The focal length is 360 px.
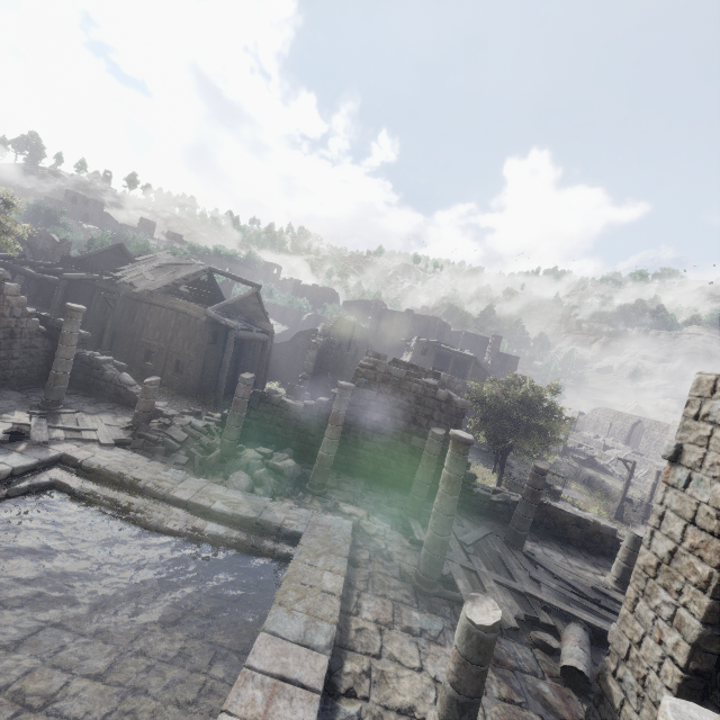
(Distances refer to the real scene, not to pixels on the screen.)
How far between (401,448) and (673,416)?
9221 cm

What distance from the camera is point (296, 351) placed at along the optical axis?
39719mm

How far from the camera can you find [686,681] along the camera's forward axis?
4.71 m

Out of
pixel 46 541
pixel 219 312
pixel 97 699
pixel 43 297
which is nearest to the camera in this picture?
pixel 97 699

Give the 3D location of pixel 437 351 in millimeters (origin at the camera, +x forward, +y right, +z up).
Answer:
(40844, 8743, 957)

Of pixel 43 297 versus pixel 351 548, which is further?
pixel 43 297

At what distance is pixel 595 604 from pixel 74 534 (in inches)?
531

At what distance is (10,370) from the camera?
14.0 m

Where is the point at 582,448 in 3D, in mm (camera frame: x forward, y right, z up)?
(50188, 30975, -12312)

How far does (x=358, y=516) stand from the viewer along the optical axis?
11.6 meters

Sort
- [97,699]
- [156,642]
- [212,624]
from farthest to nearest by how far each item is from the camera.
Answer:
[212,624] → [156,642] → [97,699]

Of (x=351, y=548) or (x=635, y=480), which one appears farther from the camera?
(x=635, y=480)

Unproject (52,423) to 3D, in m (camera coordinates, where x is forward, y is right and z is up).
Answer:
(11.80, -10.09, -2.08)

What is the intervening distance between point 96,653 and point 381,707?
14.9 feet

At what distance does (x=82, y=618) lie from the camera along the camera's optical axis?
609cm

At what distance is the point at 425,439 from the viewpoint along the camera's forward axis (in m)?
14.9

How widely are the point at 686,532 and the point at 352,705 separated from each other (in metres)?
5.63

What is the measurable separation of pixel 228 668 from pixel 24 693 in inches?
105

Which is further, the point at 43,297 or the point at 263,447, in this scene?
the point at 43,297

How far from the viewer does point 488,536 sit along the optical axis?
12703 mm

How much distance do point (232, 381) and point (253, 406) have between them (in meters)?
13.5

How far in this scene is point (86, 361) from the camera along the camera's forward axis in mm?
15867

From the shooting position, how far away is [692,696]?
4.72 metres
